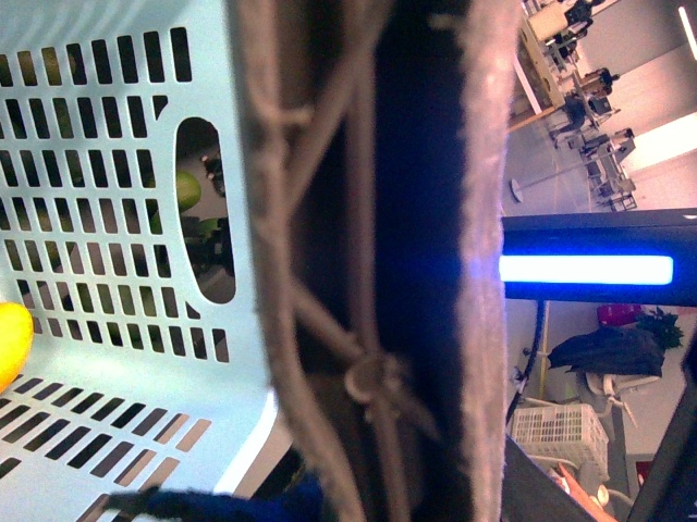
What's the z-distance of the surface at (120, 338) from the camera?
31 cm
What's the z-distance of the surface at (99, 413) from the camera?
27 cm
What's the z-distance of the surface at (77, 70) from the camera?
24 cm
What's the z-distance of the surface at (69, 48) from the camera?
24 cm
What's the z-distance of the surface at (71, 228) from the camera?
28 cm
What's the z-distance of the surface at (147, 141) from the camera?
24 cm
